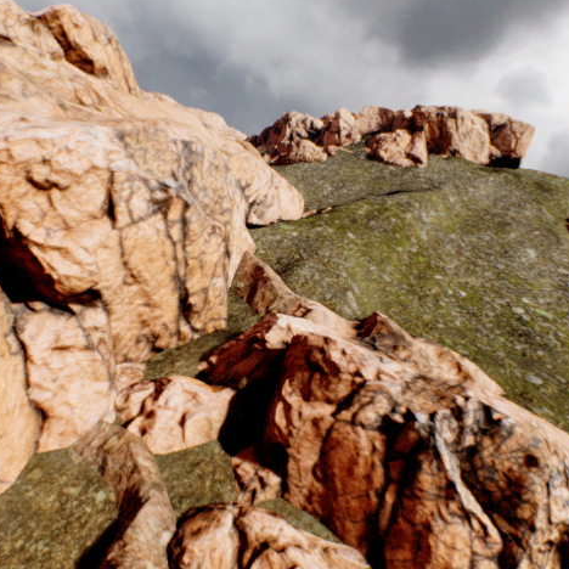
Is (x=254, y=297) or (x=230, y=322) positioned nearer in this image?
(x=230, y=322)

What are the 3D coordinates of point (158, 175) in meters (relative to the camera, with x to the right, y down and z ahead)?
(-8.07, -6.93, 24.25)

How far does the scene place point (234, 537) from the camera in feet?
50.4

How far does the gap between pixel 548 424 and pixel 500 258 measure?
1559 inches

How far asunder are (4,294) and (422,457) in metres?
22.6

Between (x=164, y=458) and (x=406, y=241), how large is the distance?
4263 centimetres

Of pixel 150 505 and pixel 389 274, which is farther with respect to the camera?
pixel 389 274

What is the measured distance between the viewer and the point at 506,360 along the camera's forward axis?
36.4 m

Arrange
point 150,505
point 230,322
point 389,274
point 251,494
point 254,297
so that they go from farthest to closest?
1. point 389,274
2. point 254,297
3. point 230,322
4. point 251,494
5. point 150,505

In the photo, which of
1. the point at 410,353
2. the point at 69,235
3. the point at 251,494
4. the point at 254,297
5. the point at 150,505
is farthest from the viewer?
the point at 254,297

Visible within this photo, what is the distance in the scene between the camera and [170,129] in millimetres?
27417

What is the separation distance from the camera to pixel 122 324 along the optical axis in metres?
23.8

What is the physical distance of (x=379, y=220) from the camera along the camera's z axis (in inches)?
2152

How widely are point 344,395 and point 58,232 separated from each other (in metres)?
17.4

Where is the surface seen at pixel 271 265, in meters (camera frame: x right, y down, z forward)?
(-1.48, -1.99, 41.15)

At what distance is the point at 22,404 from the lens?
18.5 metres

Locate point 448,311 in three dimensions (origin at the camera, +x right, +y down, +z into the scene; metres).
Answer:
(17.38, 2.94, 43.28)

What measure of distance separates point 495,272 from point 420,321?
1876 centimetres

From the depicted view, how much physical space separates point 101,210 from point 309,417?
634 inches

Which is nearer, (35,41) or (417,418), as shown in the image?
(417,418)

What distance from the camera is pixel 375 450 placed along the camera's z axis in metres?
18.5

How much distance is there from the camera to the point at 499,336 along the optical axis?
40.2 m

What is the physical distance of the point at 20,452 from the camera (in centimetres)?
1748
